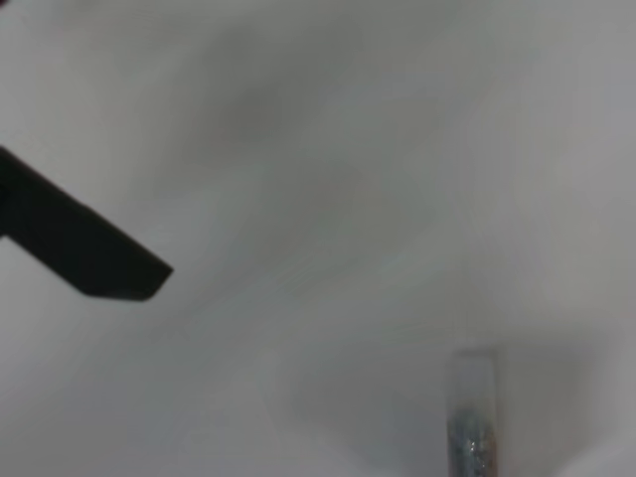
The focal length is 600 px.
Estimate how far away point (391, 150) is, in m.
0.215
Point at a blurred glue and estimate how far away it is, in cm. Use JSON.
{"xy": [469, 417], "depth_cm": 19.9}
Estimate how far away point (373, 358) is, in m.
0.208
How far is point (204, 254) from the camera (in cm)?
22.5
